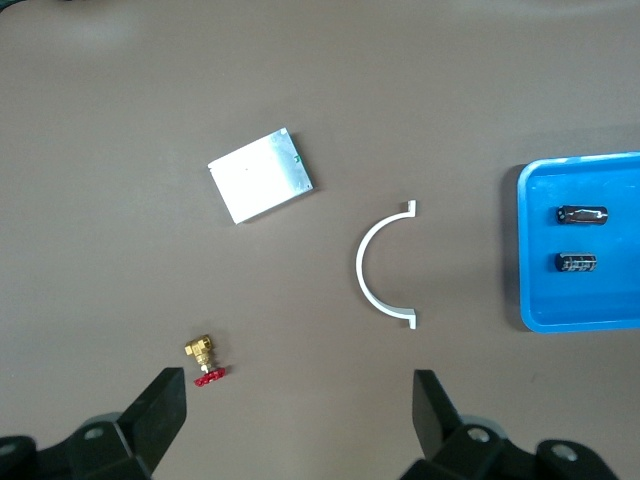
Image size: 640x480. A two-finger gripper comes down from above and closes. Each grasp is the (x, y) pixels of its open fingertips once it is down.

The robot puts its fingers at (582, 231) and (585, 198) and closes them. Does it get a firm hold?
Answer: Yes

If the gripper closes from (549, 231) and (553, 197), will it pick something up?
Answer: No

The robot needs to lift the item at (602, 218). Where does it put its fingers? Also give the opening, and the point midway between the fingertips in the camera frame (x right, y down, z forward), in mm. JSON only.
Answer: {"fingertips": [[576, 230], [578, 200]], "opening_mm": 47, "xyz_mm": [393, -45, 593]}

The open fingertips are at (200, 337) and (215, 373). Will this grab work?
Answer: No

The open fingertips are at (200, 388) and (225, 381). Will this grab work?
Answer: No

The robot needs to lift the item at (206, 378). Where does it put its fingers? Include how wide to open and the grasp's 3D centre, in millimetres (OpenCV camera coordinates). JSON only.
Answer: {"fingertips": [[194, 363], [220, 359]], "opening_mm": 45, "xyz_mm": [-193, 195, 644]}

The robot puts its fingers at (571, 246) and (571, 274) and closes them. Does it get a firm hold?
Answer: Yes

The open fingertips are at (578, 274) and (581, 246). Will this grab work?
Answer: Yes

